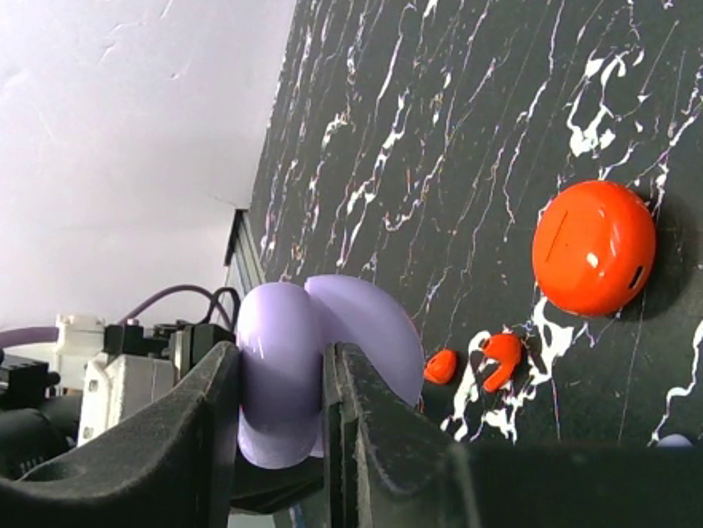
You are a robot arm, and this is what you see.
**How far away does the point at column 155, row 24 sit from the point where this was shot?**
Roughly 740 mm.

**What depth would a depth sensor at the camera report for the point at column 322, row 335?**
155 mm from the camera.

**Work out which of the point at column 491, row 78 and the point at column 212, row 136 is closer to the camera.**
It's the point at column 491, row 78.

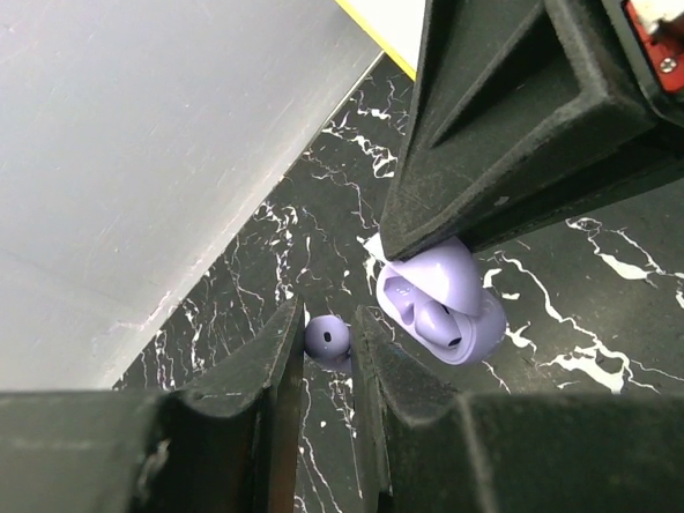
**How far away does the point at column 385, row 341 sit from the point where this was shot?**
Roughly 109 mm.

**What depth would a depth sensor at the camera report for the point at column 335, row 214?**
445 mm from the camera.

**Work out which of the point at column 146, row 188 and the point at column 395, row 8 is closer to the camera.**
It's the point at column 395, row 8.

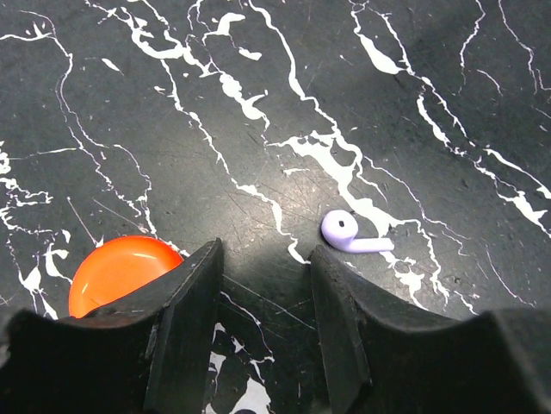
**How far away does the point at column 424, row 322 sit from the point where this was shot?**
Roughly 67 mm.

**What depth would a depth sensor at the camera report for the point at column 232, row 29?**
169 mm from the camera.

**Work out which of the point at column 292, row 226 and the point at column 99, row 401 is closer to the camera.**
It's the point at column 99, row 401.

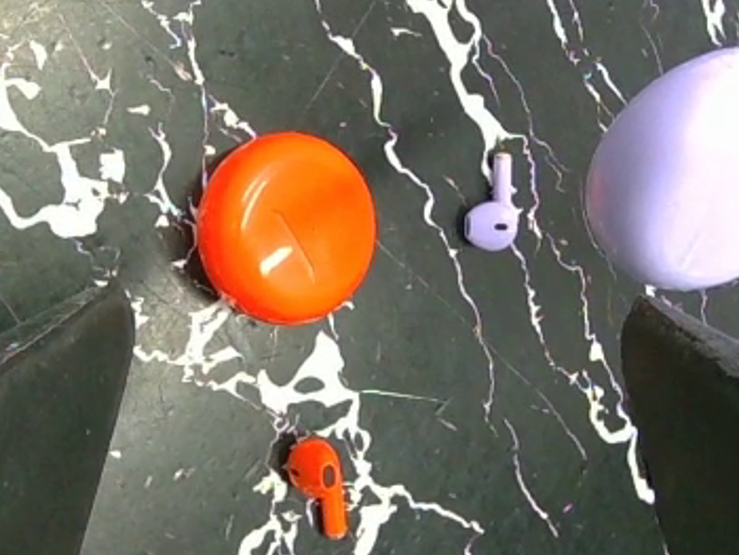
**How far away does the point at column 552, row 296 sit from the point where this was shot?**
Roughly 296 mm.

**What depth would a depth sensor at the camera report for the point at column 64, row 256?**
194 mm from the camera.

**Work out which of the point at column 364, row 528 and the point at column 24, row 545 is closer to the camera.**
It's the point at column 24, row 545.

